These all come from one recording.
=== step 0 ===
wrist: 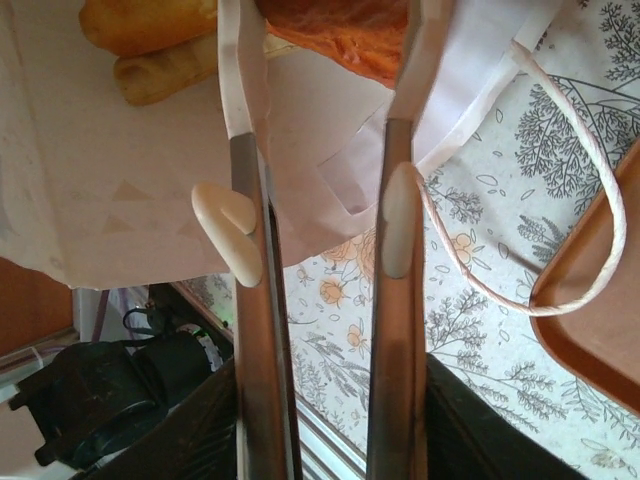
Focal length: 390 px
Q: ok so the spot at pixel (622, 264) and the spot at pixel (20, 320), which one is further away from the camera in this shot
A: The spot at pixel (20, 320).
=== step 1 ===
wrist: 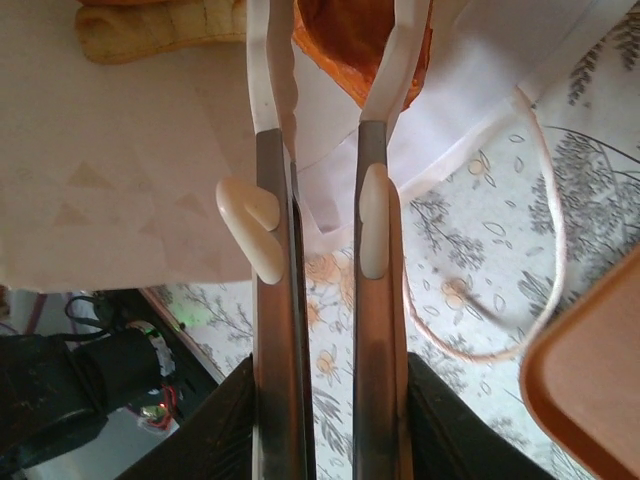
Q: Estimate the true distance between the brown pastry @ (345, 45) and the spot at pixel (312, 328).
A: 186 millimeters.
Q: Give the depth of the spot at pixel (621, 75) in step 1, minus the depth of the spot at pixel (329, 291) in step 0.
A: -134 millimeters.
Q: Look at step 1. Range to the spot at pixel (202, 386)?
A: 340 millimeters.
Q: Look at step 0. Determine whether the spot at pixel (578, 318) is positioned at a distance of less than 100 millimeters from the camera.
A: Nope.
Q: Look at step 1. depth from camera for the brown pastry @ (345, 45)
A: 134 millimeters.
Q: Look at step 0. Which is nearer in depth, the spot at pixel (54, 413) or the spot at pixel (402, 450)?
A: The spot at pixel (402, 450).
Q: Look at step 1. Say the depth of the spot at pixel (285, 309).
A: 81 millimeters.
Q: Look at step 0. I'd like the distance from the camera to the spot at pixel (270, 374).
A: 76 millimeters.
